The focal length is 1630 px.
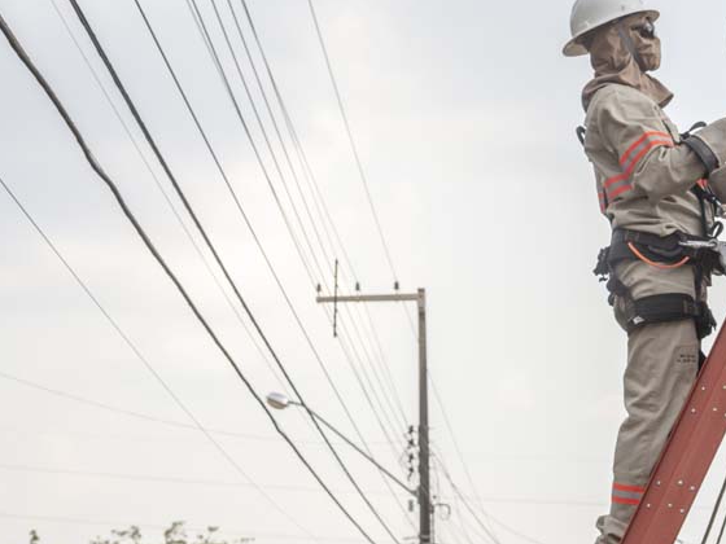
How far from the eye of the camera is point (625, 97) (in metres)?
6.49

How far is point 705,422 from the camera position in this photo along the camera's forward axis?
6.10 m

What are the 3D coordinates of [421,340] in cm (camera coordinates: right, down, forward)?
(118, 137, 3273)

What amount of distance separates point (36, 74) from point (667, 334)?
12.2 ft

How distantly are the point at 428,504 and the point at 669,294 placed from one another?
26.6m

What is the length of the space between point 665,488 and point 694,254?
917 millimetres

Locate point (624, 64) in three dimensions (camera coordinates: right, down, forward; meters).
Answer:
(1.08, -0.86, 6.75)

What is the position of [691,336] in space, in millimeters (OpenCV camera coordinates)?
(1270, 248, 6281)

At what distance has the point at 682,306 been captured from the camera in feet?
20.5

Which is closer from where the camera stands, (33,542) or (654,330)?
(654,330)

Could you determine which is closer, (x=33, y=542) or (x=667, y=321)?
(x=667, y=321)

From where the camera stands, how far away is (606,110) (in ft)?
21.2

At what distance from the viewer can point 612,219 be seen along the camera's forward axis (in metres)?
6.56

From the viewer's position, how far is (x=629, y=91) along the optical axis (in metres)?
6.54

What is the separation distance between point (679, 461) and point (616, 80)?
64.0 inches

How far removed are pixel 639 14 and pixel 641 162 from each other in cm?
79

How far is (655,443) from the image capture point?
6.18 meters

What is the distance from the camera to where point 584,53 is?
22.8ft

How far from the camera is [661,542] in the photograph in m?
6.02

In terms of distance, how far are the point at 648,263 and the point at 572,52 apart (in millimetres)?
1124
